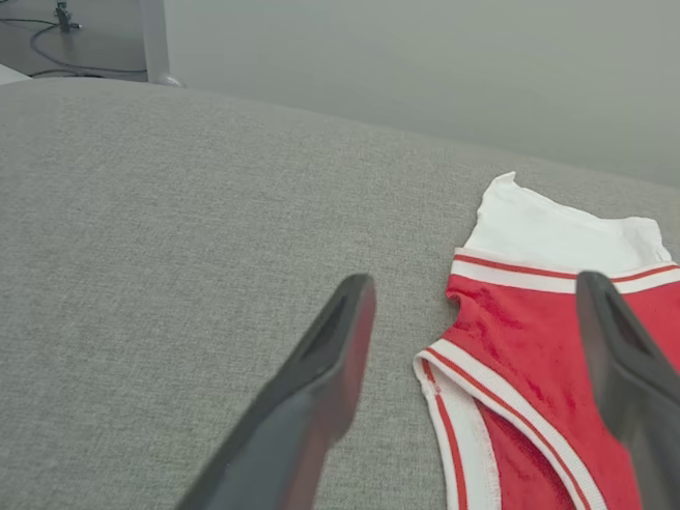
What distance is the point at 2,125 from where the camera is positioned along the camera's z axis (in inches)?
14.00

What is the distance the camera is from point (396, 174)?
35.0cm

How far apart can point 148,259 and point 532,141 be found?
49.9 centimetres

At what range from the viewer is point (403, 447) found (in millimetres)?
200

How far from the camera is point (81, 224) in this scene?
28.3cm

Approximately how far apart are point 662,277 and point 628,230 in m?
0.046

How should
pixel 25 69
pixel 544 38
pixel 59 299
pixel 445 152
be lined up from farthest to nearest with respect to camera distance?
pixel 25 69 → pixel 544 38 → pixel 445 152 → pixel 59 299

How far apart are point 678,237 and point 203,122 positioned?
1.161 ft

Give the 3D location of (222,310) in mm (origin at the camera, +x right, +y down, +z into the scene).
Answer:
(-51, 25, 244)

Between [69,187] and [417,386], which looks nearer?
[417,386]

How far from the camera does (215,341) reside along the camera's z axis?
23.2 centimetres

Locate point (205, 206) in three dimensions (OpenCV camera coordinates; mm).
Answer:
(-72, -27, 301)

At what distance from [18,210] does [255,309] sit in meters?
0.136

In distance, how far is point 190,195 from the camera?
307 mm

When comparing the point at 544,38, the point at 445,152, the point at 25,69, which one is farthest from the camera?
the point at 25,69

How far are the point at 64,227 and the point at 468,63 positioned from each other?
17.96 inches

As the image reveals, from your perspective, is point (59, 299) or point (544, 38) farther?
point (544, 38)

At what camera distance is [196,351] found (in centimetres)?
22.7

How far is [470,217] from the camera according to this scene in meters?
0.321

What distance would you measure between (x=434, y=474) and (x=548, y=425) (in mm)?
56

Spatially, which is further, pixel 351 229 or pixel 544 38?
pixel 544 38

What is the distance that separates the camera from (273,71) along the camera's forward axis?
25.12 inches

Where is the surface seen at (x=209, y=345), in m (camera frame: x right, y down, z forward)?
(-0.053, 0.038, 0.230)
